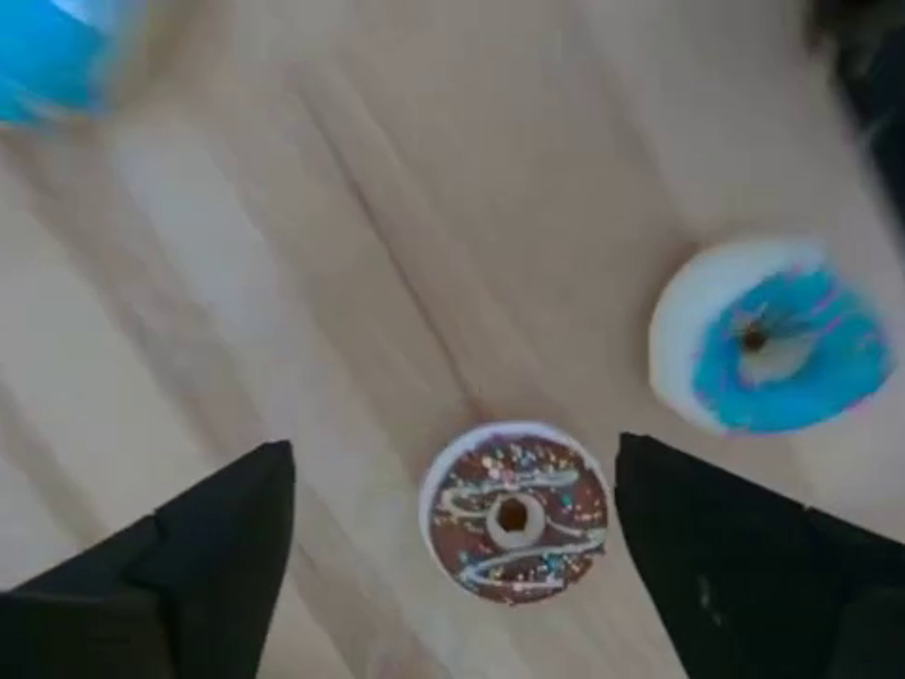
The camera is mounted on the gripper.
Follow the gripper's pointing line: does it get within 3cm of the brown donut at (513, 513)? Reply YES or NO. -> NO
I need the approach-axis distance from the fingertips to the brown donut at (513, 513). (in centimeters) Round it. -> roughly 4cm
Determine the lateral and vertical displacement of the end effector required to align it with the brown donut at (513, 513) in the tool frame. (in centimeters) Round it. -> 2cm to the right and 4cm down
